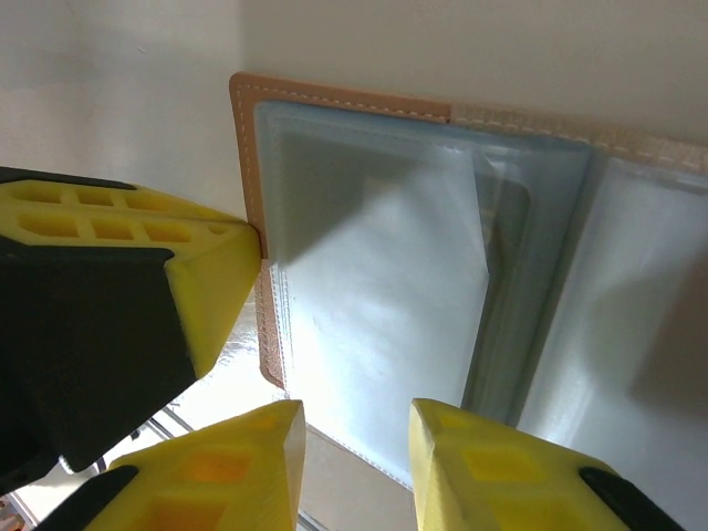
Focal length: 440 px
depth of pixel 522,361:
8.9 centimetres
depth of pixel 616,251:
7.4 centimetres
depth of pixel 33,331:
8.0 centimetres
